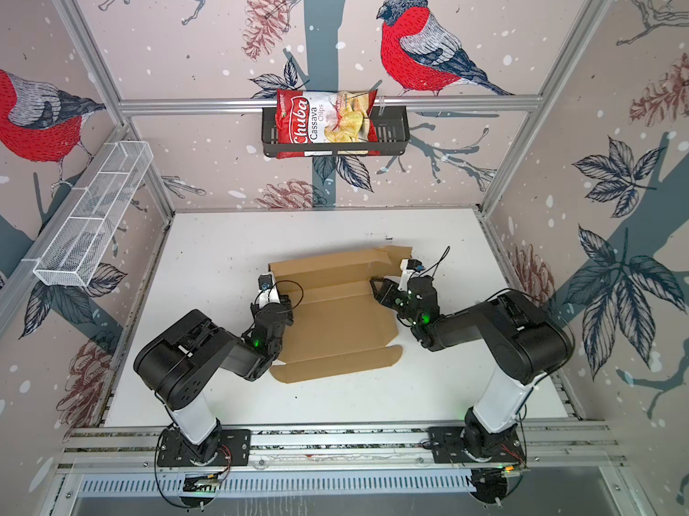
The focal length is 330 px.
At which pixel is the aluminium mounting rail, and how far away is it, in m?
(332, 445), 0.761 m
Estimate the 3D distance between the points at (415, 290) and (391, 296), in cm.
12.2
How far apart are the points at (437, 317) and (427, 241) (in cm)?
40.6
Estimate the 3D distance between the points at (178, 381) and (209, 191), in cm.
86.5
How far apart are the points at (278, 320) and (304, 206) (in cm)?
63.8
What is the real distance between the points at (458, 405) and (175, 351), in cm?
67.8
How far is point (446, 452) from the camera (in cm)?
73.7
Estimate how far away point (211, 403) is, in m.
0.823
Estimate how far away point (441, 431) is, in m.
0.764
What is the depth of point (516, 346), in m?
0.492
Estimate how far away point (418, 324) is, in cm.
77.4
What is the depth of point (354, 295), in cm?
96.4
